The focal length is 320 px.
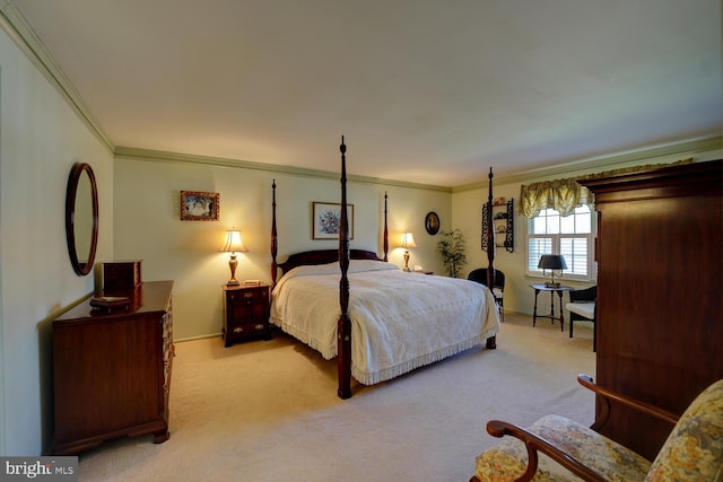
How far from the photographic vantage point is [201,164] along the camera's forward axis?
420cm

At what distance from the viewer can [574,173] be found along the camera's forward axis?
4727mm

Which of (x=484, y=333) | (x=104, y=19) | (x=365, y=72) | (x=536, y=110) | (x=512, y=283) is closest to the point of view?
(x=104, y=19)

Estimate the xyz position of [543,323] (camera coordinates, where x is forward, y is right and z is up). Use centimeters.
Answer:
(497, 287, -130)

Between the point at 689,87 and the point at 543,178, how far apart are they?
2807 millimetres

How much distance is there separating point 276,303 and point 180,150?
7.48 feet

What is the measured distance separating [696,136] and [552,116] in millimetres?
1960

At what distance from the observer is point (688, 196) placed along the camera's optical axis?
3.66ft

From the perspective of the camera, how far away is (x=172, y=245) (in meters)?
4.04

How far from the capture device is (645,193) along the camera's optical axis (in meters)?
1.22

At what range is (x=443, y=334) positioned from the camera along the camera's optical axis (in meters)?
3.28

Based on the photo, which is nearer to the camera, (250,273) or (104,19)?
(104,19)

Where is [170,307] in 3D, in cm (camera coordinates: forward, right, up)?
(296, -180, -63)

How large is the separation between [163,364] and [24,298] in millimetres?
829

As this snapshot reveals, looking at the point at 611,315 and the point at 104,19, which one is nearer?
the point at 611,315

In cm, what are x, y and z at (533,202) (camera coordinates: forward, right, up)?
(517, 282, 63)

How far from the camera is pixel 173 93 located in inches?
94.7

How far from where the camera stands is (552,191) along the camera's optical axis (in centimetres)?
491

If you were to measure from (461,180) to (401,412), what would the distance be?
459 centimetres

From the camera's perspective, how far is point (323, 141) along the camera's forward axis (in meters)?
3.62

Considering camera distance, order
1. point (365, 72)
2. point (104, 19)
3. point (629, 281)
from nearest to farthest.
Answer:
point (629, 281)
point (104, 19)
point (365, 72)

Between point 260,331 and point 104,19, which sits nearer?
point 104,19

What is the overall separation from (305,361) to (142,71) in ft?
9.64
